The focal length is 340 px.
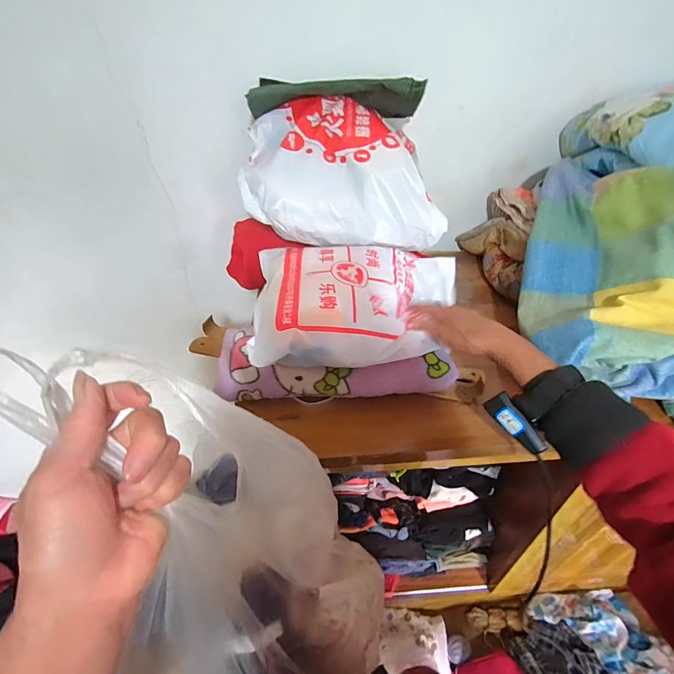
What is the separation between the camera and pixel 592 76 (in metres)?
0.658

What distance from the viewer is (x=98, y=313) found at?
3.079ft

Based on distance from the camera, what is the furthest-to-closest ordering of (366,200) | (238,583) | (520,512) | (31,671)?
(520,512)
(366,200)
(238,583)
(31,671)

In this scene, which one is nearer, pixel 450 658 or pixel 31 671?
pixel 31 671

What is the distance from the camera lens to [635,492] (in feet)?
0.899

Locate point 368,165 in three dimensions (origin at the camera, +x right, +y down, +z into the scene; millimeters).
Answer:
(46, -251, 502)

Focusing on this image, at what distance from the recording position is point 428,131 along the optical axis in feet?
2.432

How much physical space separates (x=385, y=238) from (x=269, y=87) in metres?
0.292

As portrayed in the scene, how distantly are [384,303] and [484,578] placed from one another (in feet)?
3.386

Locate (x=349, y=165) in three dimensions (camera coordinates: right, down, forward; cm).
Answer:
(1.8, -25.4, 50.8)

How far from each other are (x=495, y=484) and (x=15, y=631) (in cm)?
102.1

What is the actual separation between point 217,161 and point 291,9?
11.76 inches

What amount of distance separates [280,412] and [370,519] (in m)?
0.668

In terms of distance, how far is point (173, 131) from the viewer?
680mm

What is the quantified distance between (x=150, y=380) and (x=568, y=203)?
113.1cm

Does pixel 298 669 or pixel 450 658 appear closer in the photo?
pixel 298 669

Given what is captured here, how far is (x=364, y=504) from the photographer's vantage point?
3.175ft

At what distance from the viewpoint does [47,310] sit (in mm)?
892

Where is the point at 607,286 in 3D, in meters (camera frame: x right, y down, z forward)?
(0.384, -0.072, 0.488)

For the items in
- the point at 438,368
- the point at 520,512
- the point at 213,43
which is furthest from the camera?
the point at 520,512

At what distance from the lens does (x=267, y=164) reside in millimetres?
500

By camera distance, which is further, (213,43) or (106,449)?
(213,43)

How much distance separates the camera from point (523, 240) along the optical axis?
614 mm
